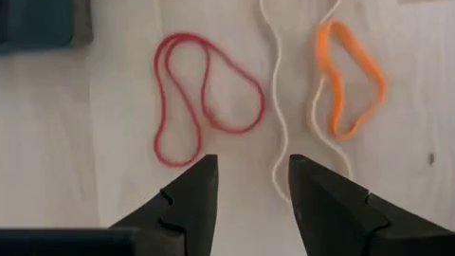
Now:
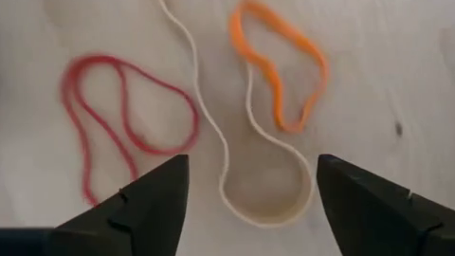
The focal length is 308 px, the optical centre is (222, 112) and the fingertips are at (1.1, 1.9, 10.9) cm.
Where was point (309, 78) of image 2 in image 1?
[367, 97]
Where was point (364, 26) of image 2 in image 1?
[425, 62]
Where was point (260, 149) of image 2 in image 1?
[312, 146]
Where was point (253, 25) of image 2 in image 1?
[332, 41]
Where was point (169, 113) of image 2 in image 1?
[240, 98]
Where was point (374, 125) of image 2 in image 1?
[411, 150]
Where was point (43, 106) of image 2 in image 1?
[136, 68]
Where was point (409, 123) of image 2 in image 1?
[442, 156]
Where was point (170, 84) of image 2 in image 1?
[247, 74]
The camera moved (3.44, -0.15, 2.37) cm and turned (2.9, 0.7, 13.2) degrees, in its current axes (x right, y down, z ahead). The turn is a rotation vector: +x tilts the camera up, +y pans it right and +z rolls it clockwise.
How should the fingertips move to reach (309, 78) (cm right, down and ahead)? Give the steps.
In image 1: (367, 97)
Lens distortion: small
Without the rotation = (367, 97) rotated by (-2.9, -0.7, -13.2) degrees = (357, 81)
Shift in x = 357 − 309 = 48 px
Pixels from centre = 357 − 222 = 135 px
Depth = (focal length × move right − pixels from centre × move ahead) ÷ shift = (308 × 3.44 − 135 × 2.37) ÷ 48 = (1059.52 − 319.95) ÷ 48 = 739.57 ÷ 48 = 15.4 cm
Right of the camera = (x − centre x) × depth ÷ focal length = (309 − 222) × 15.4 ÷ 308 = 4.3 cm
Down from the camera = (y − centre y) × depth ÷ focal length = (78 − 112) × 15.4 ÷ 308 = -1.7 cm
Offset = (right, down, depth) − fingertips = (4.3, -1.7, 15.4) − (1.1, 1.9, 10.9) = (3.2, -3.6, 4.5) cm
Between the fingers? no
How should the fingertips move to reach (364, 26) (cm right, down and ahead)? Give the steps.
In image 1: (425, 62)
Lens distortion: small
Without the rotation = (425, 62) rotated by (-2.9, -0.7, -13.2) degrees = (403, 34)
Shift in x = 403 − 364 = 39 px
Pixels from centre = 403 − 222 = 181 px
Depth = (focal length × move right − pixels from centre × move ahead) ÷ shift = (308 × 3.44 − 181 × 2.37) ÷ 39 = (1059.52 − 428.97) ÷ 39 = 630.55 ÷ 39 = 16.2 cm
Right of the camera ≈ 7.6 cm
Down from the camera ≈ -4.6 cm
Offset = (right, down, depth) − fingertips = (7.6, -4.6, 16.2) − (1.1, 1.9, 10.9) = (6.5, -6.5, 5.3) cm
Between the fingers? no
